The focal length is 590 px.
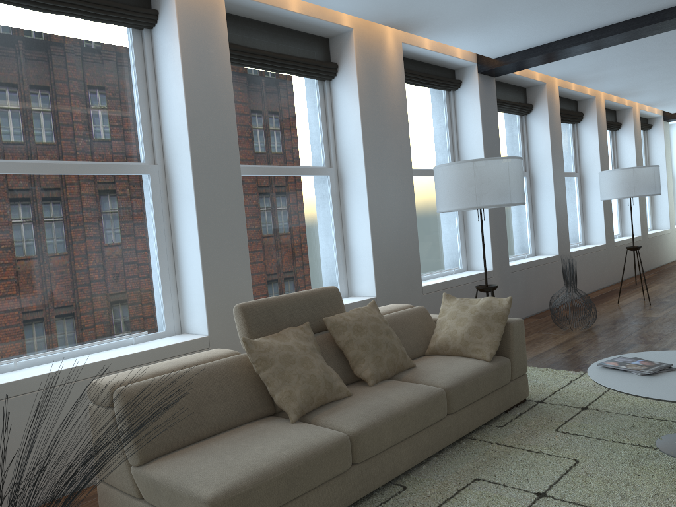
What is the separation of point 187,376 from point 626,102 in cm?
1003

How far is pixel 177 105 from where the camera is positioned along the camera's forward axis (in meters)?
3.85

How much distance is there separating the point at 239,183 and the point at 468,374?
1989 millimetres

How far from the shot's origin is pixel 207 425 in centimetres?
272

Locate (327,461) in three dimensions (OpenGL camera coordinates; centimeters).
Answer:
(-4, -90, -254)

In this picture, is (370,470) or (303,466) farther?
(370,470)

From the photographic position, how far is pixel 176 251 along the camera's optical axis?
4.03 meters

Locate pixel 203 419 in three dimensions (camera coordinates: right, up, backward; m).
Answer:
(-0.62, -0.77, -2.72)

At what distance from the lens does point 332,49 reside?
17.1 feet

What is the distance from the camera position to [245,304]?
3202mm

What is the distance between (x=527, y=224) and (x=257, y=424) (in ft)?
20.1

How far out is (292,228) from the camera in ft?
16.0

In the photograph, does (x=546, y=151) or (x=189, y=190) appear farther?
(x=546, y=151)

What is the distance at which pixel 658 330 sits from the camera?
586 cm

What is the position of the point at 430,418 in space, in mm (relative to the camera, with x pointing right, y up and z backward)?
(489, -877, -3106)

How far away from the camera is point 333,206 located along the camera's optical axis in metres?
5.25

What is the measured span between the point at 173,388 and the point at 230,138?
6.39 feet

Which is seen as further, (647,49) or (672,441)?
(647,49)

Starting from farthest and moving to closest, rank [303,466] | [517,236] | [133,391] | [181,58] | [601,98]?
1. [601,98]
2. [517,236]
3. [181,58]
4. [133,391]
5. [303,466]

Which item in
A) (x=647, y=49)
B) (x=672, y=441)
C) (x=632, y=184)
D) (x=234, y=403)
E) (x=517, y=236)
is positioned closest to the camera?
(x=234, y=403)

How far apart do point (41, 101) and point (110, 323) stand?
4.62 feet

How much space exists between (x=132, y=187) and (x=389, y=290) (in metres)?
2.41

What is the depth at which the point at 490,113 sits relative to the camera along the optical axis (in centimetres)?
672
